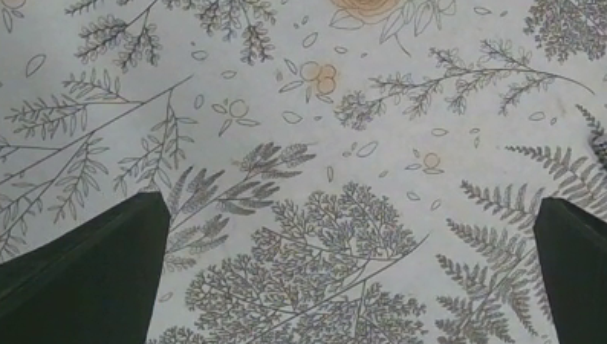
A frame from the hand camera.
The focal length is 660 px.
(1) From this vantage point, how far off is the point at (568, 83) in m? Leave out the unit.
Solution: 0.318
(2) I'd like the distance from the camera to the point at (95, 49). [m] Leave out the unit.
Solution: 0.290
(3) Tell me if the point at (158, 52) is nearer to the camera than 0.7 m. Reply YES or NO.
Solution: YES
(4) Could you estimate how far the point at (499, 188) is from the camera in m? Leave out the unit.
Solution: 0.319
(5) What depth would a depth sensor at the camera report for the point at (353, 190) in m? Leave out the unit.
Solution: 0.311
